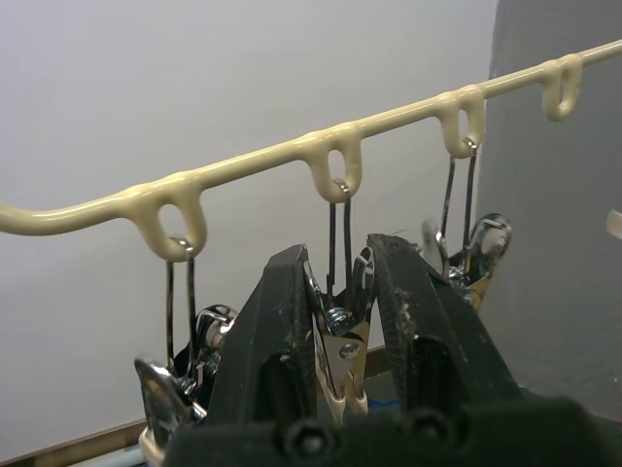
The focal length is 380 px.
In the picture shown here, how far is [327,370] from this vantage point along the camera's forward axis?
10.2 cm

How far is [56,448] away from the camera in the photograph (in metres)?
0.861

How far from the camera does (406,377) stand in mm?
68

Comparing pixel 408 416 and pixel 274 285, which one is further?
pixel 274 285

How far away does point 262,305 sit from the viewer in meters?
0.078

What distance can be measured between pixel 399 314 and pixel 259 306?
2.8cm

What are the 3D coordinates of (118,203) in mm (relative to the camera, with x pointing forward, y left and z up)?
(91, 46, 7)

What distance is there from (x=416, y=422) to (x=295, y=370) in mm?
24

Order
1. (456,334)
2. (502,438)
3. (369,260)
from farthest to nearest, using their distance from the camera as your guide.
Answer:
1. (369,260)
2. (456,334)
3. (502,438)

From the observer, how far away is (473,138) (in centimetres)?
16.6

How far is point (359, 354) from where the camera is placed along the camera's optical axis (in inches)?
4.03

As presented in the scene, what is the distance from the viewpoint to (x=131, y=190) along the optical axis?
9.6 cm

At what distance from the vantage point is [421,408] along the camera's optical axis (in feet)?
0.227

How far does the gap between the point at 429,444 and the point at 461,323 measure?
2.6cm

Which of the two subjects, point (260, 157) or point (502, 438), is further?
point (260, 157)

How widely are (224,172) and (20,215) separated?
0.049 meters

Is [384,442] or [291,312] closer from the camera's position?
[384,442]

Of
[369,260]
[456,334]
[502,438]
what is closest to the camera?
[502,438]

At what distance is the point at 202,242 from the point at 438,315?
81 mm

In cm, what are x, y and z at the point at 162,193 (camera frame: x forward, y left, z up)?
(9.9, 3.8, 1.0)

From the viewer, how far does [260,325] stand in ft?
0.237

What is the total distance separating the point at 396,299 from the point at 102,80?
0.733 meters

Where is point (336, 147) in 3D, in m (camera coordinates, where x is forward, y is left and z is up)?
(0.101, -0.006, 0.022)
